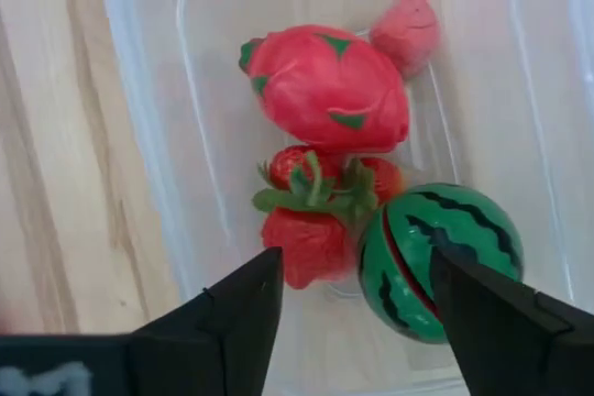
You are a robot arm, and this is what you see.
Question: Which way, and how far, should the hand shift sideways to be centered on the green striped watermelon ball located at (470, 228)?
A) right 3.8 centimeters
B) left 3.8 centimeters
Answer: A

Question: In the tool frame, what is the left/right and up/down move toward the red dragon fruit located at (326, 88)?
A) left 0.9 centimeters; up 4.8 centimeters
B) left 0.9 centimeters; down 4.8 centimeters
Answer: A

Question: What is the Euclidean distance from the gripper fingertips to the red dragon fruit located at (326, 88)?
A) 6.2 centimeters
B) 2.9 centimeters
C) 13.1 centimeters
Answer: A

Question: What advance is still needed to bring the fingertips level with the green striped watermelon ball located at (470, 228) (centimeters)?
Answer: 1.1 centimeters

